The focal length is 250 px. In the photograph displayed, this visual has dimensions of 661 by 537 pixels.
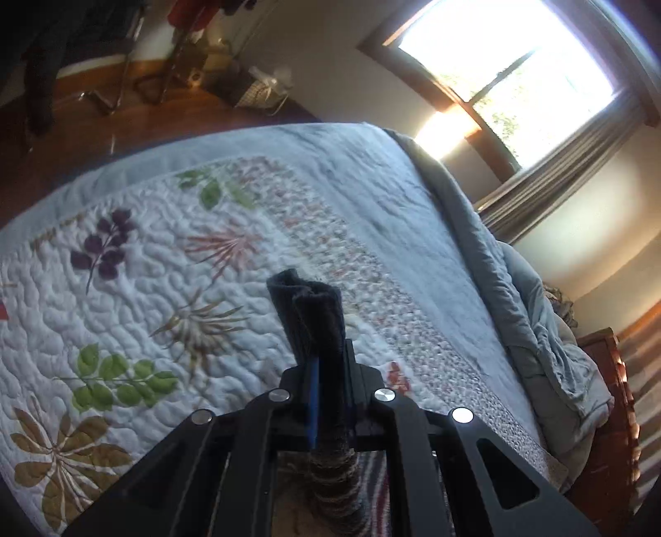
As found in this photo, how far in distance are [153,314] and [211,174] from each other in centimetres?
22.2

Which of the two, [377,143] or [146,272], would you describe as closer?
[146,272]

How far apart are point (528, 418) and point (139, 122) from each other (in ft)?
6.806

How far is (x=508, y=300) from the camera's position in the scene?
2.501 feet

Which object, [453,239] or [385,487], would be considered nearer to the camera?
[385,487]

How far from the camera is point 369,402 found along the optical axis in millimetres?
77

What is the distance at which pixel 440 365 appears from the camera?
0.438 m

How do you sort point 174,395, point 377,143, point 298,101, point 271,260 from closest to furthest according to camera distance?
point 174,395, point 271,260, point 377,143, point 298,101

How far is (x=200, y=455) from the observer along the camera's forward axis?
0.048 m

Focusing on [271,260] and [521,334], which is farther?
[521,334]

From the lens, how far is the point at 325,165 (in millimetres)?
538

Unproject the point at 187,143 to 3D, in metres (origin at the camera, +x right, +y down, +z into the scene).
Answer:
(-0.234, -0.226, 0.323)

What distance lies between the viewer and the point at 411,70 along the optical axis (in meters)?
1.189

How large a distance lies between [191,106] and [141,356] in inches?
61.41

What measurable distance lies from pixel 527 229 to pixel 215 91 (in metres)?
2.352

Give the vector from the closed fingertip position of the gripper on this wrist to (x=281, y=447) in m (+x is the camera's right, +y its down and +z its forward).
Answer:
(-0.014, 0.015, -0.068)

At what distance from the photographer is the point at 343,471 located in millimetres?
105

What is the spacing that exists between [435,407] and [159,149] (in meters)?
0.605

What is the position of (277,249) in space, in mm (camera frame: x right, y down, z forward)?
(-68, -40, 316)

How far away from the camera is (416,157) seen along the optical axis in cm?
102.7

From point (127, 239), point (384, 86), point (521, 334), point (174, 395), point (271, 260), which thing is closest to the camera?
point (174, 395)

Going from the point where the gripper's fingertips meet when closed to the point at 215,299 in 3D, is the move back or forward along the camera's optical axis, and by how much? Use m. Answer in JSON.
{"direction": "forward", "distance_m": 0.101}

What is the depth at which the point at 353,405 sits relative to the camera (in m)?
0.075

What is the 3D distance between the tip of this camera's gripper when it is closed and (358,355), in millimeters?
195

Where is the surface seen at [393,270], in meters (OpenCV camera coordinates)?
(0.127, -0.022, 0.498)

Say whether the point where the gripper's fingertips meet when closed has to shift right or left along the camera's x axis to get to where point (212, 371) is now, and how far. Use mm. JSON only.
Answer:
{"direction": "left", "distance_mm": 102}

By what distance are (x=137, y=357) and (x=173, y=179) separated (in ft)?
0.750
